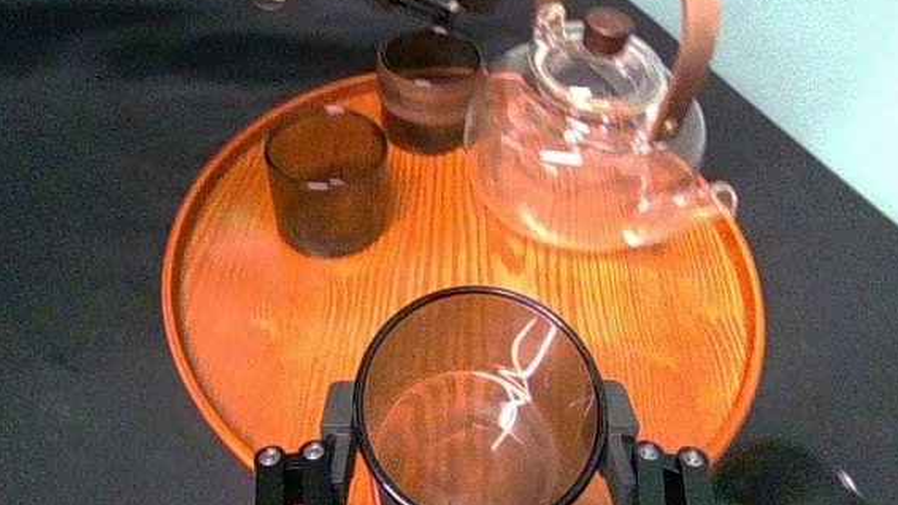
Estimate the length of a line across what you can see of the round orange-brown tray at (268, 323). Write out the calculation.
Real size ≈ 32.7 cm
Edge pixels: (163, 273), (752, 263)
Size in the image = √((752 - 163)² + (273 - 263)²) = 589 px
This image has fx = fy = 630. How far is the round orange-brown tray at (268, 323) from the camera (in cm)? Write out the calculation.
Distance from the camera = focal length × real size / size in the image = 630 × 32.7 / 589 = 35.0 cm
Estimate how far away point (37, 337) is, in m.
0.313
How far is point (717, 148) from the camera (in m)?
0.460
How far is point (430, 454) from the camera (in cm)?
18.9
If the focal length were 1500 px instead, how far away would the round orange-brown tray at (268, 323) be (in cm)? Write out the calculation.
Distance from the camera = focal length × real size / size in the image = 1500 × 32.7 / 589 = 83.3 cm
